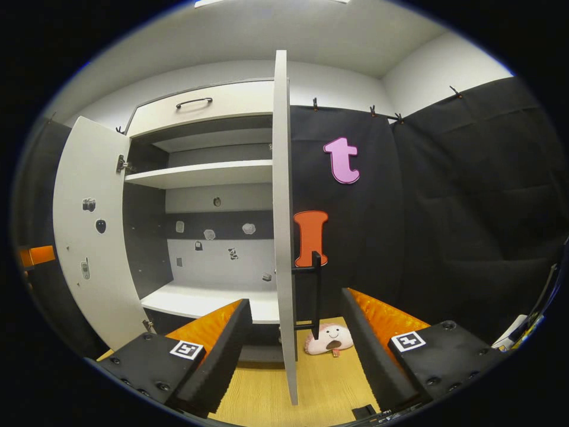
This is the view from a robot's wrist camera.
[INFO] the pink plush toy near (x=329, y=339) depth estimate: 17.9 centimeters
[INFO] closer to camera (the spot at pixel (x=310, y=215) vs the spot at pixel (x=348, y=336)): the spot at pixel (x=348, y=336)
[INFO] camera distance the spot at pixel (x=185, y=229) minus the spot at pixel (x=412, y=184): -4.3 centimeters
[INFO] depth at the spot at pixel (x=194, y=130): 15.5 centimeters
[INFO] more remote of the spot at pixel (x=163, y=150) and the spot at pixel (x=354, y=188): the spot at pixel (x=354, y=188)
